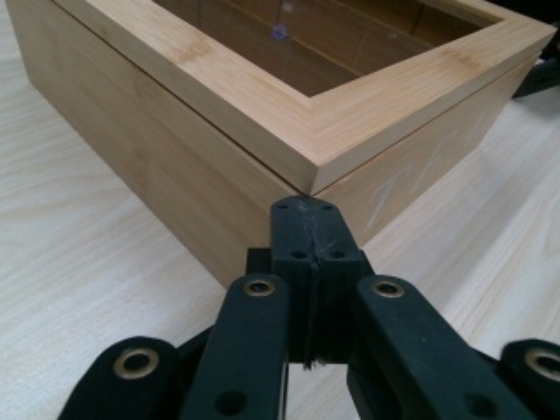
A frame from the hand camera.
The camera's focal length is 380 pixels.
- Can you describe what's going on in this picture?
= A black gripper with its fingers together is at the corner of a closed wooden box with a clear window in its lid. The box sits on a pale surface with a wood-grain pattern, and some faint white writing shows on one of its sides.
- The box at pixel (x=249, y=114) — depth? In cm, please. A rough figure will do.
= 11
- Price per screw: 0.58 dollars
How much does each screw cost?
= Each screw costs 0.58 dollars.
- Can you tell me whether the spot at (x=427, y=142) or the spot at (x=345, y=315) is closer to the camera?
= spot at (x=345, y=315)
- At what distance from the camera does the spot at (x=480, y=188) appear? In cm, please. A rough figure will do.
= 25
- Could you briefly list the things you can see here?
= A wooden box, a black gripper and a pale wood-grain surface.
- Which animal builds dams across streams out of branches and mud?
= Beavers build dams across streams out of branches and mud.
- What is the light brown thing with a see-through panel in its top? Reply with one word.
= Box
